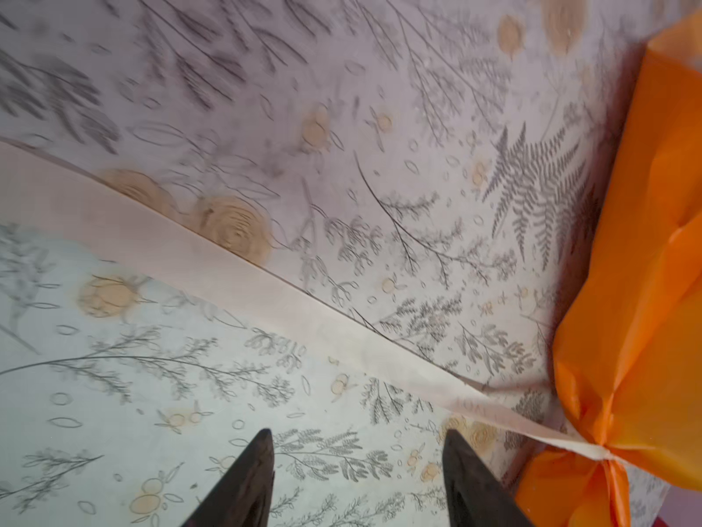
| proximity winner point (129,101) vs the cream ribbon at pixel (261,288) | point (129,101) |
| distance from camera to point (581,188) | 24.8 cm |
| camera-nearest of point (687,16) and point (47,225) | point (47,225) |
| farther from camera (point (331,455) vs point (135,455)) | point (331,455) |
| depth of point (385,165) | 17.4 cm |
